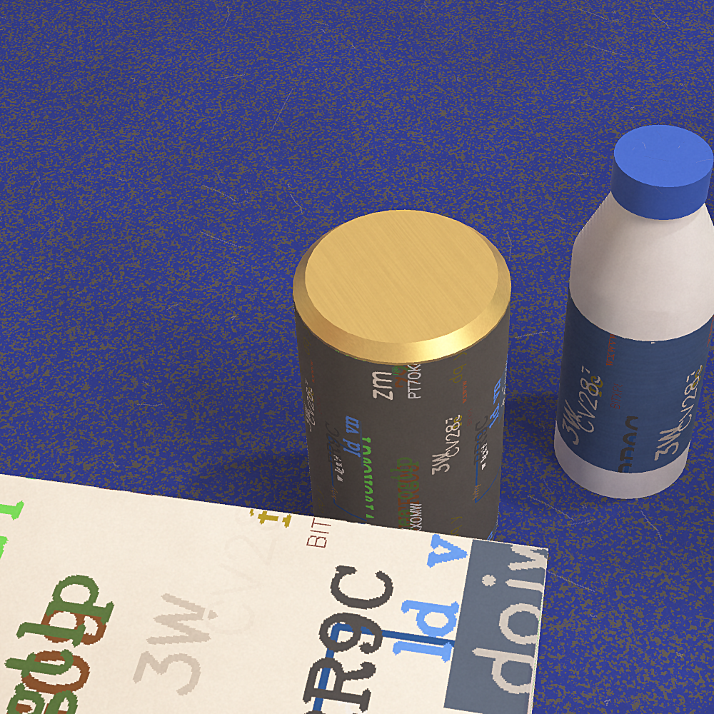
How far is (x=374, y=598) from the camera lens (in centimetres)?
31.1

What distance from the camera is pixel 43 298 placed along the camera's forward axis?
61.2 cm

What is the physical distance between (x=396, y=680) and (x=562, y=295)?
32.7cm

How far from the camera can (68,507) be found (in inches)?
13.01

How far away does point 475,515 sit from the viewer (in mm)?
486

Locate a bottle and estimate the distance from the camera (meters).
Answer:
(639, 318), 0.462 meters

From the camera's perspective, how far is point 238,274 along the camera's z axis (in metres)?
0.617

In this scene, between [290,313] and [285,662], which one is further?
[290,313]

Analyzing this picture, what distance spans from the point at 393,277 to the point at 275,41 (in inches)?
13.02

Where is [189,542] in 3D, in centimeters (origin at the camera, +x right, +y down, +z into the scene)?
(-3.7, 4.1, 32.2)

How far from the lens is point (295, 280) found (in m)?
0.442

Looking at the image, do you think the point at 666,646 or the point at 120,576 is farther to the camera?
the point at 666,646

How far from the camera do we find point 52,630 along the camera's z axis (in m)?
0.308

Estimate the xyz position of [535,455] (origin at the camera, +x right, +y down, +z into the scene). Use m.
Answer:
(0.067, 0.037, 0.544)

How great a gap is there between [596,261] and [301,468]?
14.5 cm

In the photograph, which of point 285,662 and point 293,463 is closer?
point 285,662

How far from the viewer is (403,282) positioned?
435mm

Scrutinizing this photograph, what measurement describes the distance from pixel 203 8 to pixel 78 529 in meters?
0.483
